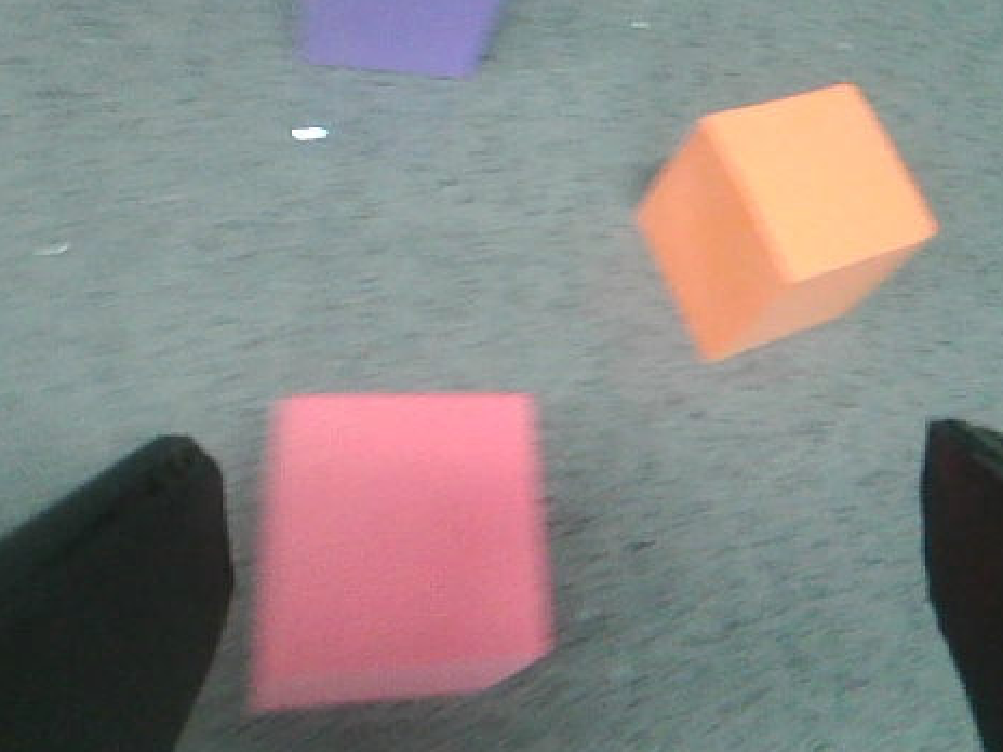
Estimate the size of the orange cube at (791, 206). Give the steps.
Physical size ≈ 8.5 cm
Opposite edges: (660, 269), (898, 156)
Size in pixels = sqrt((898 - 660)^2 + (269 - 156)^2) = 263 px
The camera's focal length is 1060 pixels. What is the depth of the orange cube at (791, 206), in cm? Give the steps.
Distance = focal length * physical size / size in pixels = 1060 * 8.5 / 263 = 34.3 cm
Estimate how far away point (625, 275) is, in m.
0.36
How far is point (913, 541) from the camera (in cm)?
34.2
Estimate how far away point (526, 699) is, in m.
0.29
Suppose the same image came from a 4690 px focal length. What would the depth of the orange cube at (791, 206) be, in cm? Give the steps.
Distance = focal length * physical size / size in pixels = 4690 * 8.5 / 263 = 151.6 cm
